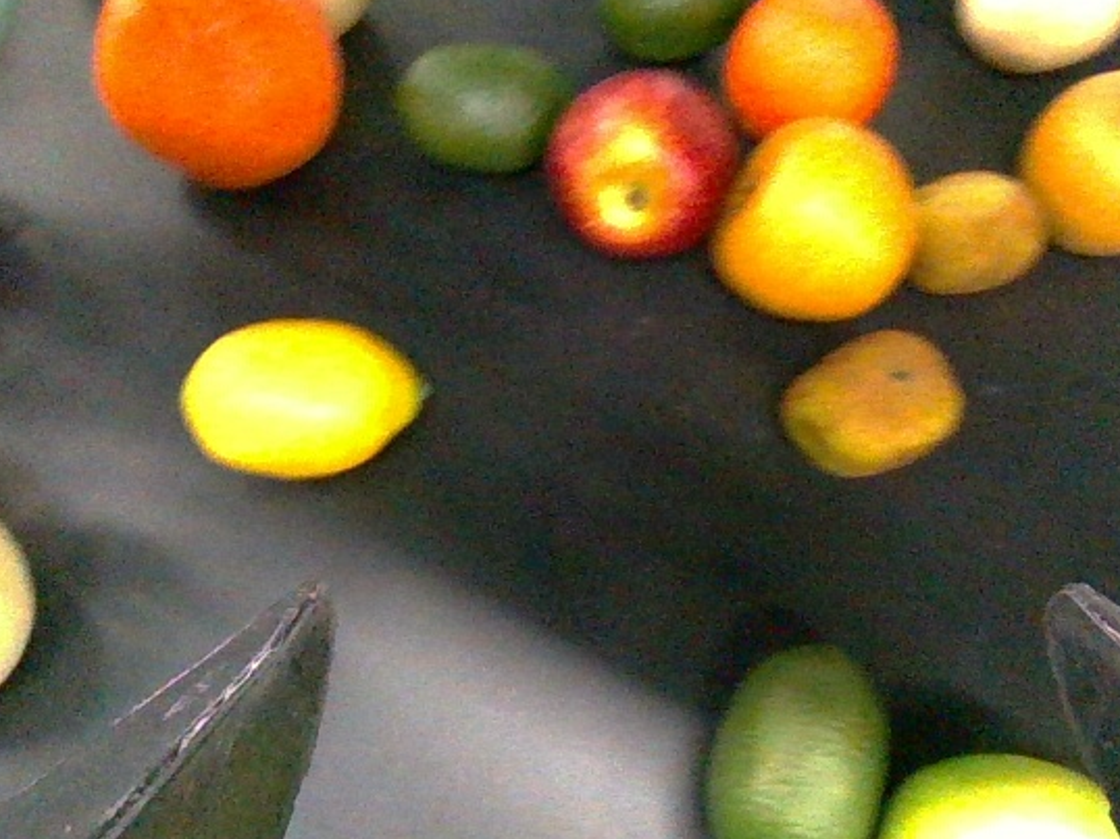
If you measured the lemon near x=294, y=398 with a tape, what would you get along its longest side?
Answer:
About 86 mm
I'm about to grab the lemon near x=294, y=398. How wide is it?
Answer:
About 61 mm
What's the camera depth reading for the orange near x=215, y=48?
Answer:
About 320 mm
The orange near x=215, y=48 is how far from the lemon near x=294, y=398?
Answer:
About 146 mm
